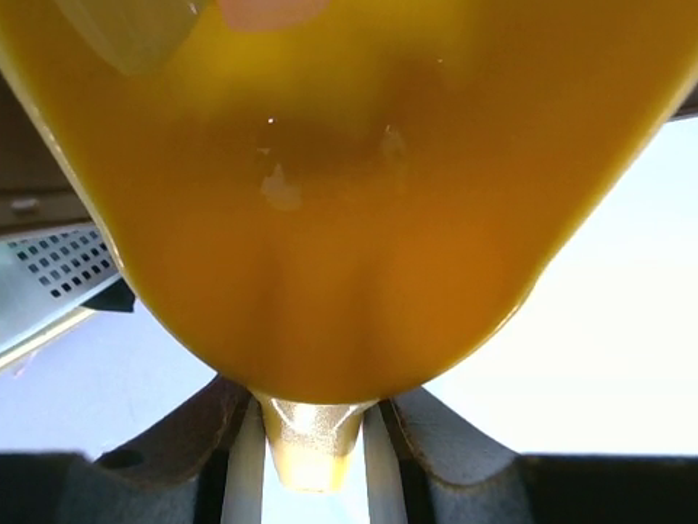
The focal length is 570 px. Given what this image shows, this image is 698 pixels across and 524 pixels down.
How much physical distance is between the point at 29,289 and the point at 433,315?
0.439m

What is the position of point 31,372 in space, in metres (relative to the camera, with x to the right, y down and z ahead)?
(-0.375, 0.130, 0.653)

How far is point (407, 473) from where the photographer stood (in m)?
0.076

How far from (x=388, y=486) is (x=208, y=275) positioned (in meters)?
0.045

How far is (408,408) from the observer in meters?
0.087

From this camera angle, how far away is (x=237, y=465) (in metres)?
0.086

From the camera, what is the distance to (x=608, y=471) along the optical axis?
0.033 metres

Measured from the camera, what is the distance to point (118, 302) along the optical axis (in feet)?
1.585

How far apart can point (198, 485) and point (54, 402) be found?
2.324 feet

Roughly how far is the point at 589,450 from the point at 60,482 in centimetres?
3.3

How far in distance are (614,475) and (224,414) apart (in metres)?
0.064

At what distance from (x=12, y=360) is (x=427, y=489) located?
1.824ft

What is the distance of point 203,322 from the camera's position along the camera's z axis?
8.8 cm

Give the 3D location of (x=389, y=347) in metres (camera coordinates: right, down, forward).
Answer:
(0.006, 0.014, 0.091)

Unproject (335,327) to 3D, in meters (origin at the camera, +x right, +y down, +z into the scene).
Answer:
(-0.002, 0.010, 0.091)

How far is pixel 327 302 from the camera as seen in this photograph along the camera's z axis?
91 millimetres

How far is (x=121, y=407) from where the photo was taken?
2.392ft

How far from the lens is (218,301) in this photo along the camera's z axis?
0.088 m
